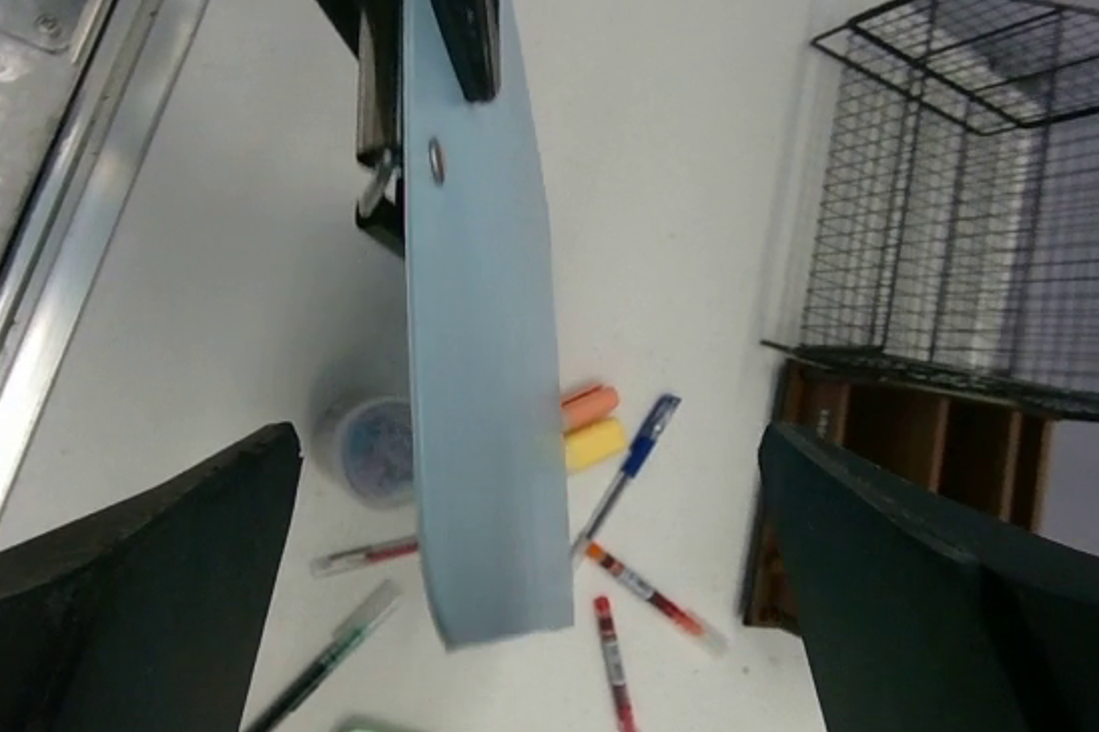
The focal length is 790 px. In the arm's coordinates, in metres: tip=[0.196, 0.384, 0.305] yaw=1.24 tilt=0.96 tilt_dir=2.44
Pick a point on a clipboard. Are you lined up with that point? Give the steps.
Clipboard: at (478, 436)
Where the gripper would land if it went straight down: (261, 378)
Gap right in the picture ≈ -0.023 m, after correcting for the viewing angle (in raw pixels, the point is right of the landing spot)
Gap up in the picture ≈ 0.005 m, after correcting for the viewing angle (in raw pixels, the point is below the landing spot)
Picture right, in the arm's axes = (cos(yaw), sin(yaw)) = (cos(1.24), sin(1.24)) = (0.325, 0.946)
Picture up, in the arm's axes = (-sin(yaw), cos(yaw)) = (-0.946, 0.325)
Move = gap right * picture right + gap up * picture up = -0.023 * (0.325, 0.946) + 0.005 * (-0.946, 0.325) = (-0.012, -0.020) m
Target = tip + move = (0.196, 0.384) + (-0.012, -0.020) = (0.184, 0.364) m
Length of the move = sqrt((-0.012)^2 + (-0.020)^2) = 0.023 m
Lined up (within 0.02 m)? 0.023 >= 0.02, so no
